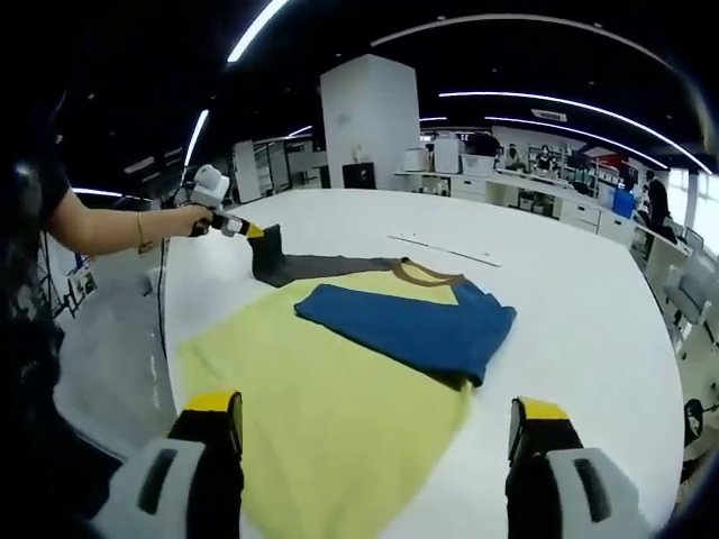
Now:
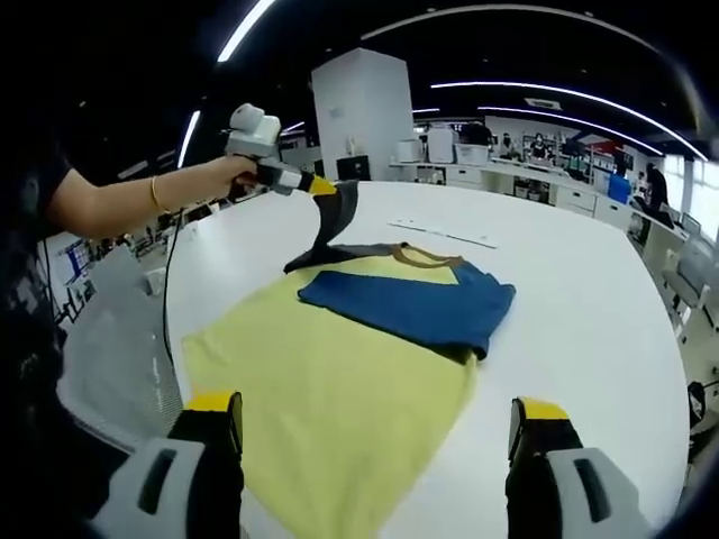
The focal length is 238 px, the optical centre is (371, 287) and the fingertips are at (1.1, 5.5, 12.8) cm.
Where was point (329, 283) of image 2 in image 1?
[327, 298]
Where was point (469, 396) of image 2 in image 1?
[463, 424]
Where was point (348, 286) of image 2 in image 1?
[346, 303]
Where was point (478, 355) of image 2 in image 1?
[473, 382]
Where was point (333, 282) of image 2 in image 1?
[330, 297]
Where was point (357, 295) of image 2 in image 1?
[354, 312]
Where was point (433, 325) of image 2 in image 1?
[429, 348]
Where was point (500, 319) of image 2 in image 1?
[498, 344]
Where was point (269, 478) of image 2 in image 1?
[259, 491]
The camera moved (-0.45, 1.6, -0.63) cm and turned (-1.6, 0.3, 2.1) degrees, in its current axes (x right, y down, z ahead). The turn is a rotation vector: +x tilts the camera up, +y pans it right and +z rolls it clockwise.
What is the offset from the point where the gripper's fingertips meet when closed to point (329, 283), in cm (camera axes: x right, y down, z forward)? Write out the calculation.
In image 1: (327, 298)
Lens distortion: small
With the camera's turn undone = (327, 298) rotated by (1.6, -0.3, -2.1) degrees = (326, 293)
Shift in y = 293 − 283 = 10 px
Pixels from centre = 293 − 287 = 6 px
Depth = (focal length × move down − pixels from centre × move ahead) / shift = (238 × 1.6 − 6 × (-0.63)) / 10 = (380.8 − (-3.78)) / 10 = 384.58 / 10 = 38.5 cm
Right of the camera = (x − centre x) × depth / focal length = (329 − 371) × 38.5 / 238 = -6.8 cm
Down from the camera = (y − centre y) × depth / focal length = (283 − 287) × 38.5 / 238 = -0.6 cm
Offset = (right, down, depth) − fingertips = (-6.8, -0.6, 38.5) − (1.1, 5.5, 12.8) = (-7.9, -6.1, 25.7) cm
Between the fingers? no
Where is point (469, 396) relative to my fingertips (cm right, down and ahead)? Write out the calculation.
In image 1: (463, 424)
Lens distortion: too large to triangulate
Depth ≈ 19.4 cm
Right of the camera ≈ 9.2 cm
Down from the camera ≈ 10.3 cm
Offset = (right, down, depth) − fingertips = (9.2, 10.3, 19.4) − (1.1, 5.5, 12.8) = (8.1, 4.8, 6.6) cm
Between the fingers? no
